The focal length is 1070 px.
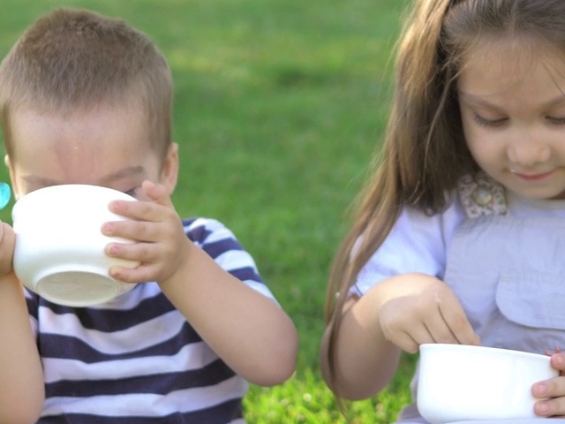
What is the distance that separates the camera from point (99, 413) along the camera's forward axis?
2072mm

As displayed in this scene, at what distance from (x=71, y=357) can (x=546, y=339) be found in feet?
2.99

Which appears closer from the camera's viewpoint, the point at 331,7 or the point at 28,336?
the point at 28,336

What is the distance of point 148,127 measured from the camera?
2.03m

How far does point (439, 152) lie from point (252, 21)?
191 inches

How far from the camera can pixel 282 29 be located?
21.6 ft

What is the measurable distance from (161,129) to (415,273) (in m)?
0.56

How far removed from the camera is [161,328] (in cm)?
209

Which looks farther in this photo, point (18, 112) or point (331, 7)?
point (331, 7)

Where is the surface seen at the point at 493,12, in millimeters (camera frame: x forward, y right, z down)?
(1904, 381, -360)

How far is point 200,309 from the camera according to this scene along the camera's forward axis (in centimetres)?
194

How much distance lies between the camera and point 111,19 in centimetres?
216

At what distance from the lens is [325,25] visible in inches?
258

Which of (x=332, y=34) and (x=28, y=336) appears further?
(x=332, y=34)

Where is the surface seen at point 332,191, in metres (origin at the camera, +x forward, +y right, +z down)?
(4.27, 0.20, -0.08)

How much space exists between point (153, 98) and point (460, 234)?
0.67m

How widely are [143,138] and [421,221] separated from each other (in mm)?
594

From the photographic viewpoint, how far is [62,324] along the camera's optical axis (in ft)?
6.85

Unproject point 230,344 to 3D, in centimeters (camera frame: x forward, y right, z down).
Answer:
(197, -9, 24)

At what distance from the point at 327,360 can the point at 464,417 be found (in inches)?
22.7

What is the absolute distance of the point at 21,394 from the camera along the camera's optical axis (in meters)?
2.00
